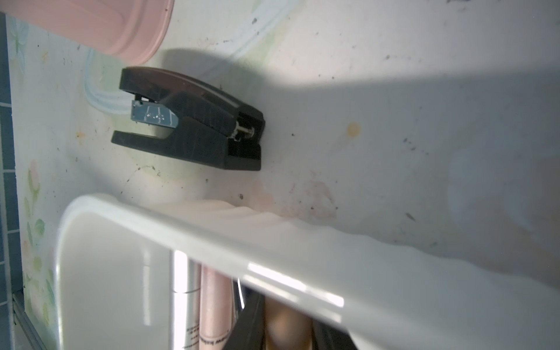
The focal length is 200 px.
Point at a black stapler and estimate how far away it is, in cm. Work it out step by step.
Position in the image: (218, 127)
Edges: (182, 159), (199, 81)
Apparent span = sqrt((199 - 182)^2 + (159 - 81)^2) = 80 px
Real span ≈ 3.9 cm
Depth = focal length * real span / apparent span = 200 * 3.9 / 80 = 9.8 cm
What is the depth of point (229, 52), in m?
0.12
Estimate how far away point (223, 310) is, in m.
0.12
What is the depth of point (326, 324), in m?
0.07
